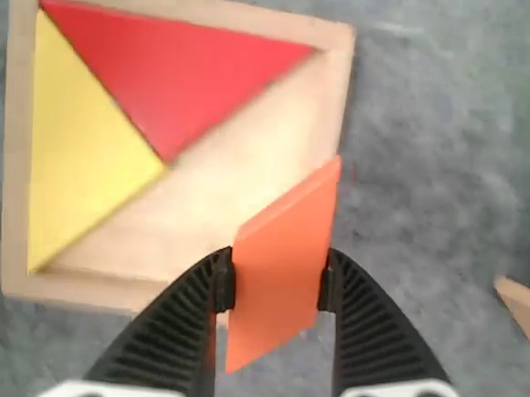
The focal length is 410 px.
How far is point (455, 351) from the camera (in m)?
0.184
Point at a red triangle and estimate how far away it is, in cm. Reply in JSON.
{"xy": [177, 76], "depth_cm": 14.9}
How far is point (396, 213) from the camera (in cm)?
17.1
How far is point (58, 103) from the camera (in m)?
0.149
